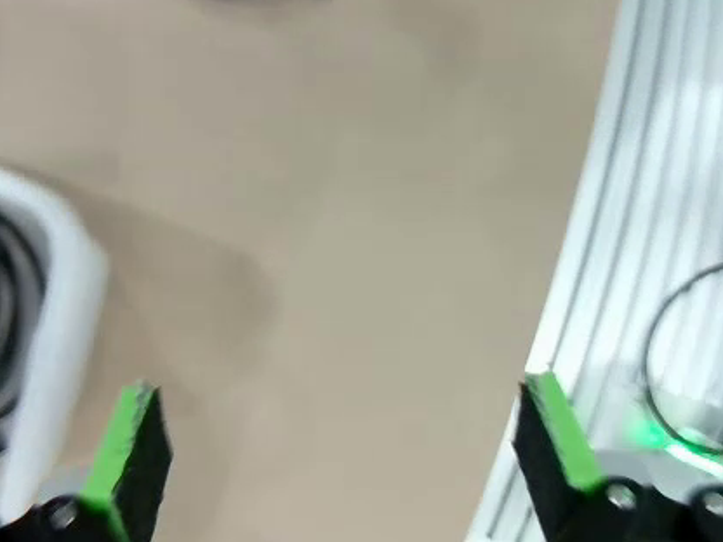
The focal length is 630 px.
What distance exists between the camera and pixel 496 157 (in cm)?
40.5

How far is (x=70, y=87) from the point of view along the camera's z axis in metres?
0.390

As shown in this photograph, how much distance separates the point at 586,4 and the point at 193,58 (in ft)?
0.927

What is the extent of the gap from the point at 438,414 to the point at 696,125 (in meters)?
0.411

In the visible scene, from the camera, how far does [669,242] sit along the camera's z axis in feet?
1.850

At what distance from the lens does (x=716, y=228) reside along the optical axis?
1.862 feet

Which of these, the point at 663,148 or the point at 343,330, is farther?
the point at 663,148

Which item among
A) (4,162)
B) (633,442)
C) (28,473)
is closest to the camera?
(28,473)

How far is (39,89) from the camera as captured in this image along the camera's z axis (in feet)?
1.276

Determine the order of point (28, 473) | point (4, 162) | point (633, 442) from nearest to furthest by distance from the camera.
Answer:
point (28, 473), point (4, 162), point (633, 442)

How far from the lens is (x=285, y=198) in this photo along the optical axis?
0.397m

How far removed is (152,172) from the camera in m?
0.392

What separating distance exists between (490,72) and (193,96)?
0.656 feet

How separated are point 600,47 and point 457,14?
10.7 centimetres

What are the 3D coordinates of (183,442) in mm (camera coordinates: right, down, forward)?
(-115, 113, 390)

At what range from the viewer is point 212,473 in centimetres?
39.1

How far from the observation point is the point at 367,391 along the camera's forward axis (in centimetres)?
39.7

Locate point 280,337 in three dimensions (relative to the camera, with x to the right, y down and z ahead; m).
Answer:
(-0.051, 0.042, 0.395)

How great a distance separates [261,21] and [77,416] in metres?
0.294

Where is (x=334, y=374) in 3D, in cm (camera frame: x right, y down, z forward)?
(-1.7, 6.6, 39.6)

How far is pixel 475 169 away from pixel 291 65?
139mm

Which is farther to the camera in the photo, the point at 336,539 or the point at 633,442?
the point at 633,442

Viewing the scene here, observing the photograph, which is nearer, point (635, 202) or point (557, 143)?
point (557, 143)
